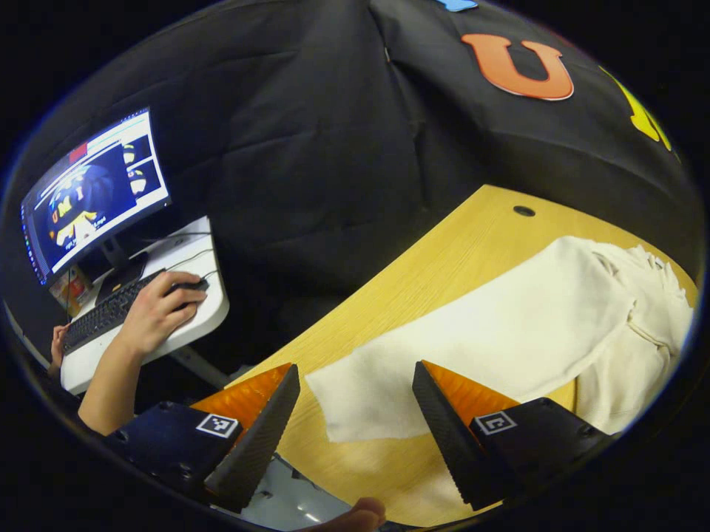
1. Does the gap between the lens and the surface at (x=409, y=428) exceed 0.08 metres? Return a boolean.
true
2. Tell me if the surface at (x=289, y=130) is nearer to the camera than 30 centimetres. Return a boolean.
false
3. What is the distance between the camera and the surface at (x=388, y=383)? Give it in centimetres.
The surface at (x=388, y=383) sits about 18.5 centimetres away.
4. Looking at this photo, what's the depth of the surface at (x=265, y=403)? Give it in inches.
It's 3.5 inches away.
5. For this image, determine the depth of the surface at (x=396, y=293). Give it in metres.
Its depth is about 0.283 metres.
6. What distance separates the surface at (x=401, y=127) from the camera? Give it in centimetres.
I'd say 60.6 centimetres.
